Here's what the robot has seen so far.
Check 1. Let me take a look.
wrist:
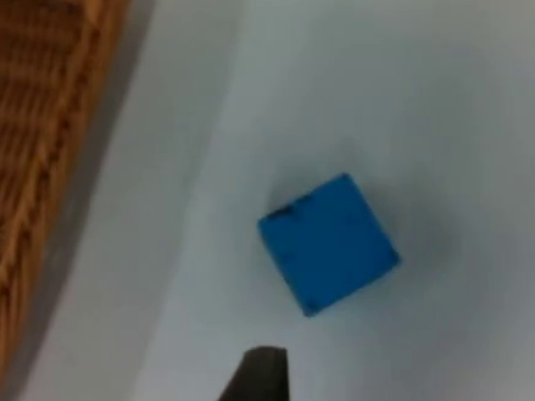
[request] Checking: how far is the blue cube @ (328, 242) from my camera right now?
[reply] 34.0 centimeters
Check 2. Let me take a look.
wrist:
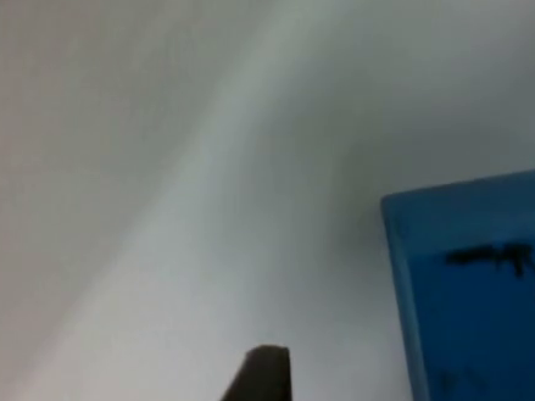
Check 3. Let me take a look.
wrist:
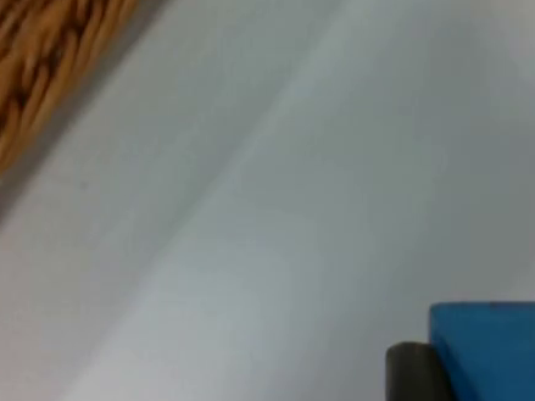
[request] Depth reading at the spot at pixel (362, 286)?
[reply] 27.4 centimeters
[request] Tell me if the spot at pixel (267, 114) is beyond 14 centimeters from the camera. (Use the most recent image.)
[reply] yes
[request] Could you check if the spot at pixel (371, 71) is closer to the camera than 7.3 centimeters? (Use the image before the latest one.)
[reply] no
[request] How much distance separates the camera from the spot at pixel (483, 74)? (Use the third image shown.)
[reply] 28.1 centimeters
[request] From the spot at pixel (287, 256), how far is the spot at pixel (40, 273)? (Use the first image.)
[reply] 13.6 centimeters
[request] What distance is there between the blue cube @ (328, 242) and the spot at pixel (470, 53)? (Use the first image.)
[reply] 15.2 centimeters
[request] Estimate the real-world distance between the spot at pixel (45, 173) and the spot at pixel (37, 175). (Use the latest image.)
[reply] 0.3 centimeters
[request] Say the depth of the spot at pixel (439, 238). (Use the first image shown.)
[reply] 38.9 centimeters
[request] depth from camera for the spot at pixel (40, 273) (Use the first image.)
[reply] 39.1 centimeters
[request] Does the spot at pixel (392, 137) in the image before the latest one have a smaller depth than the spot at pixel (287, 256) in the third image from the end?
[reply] yes
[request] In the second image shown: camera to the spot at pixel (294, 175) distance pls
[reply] 16.1 centimeters
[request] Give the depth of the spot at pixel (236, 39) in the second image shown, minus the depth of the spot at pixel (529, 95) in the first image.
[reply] -24.9 centimeters
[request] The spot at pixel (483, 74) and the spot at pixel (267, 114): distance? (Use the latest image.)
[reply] 8.5 centimeters
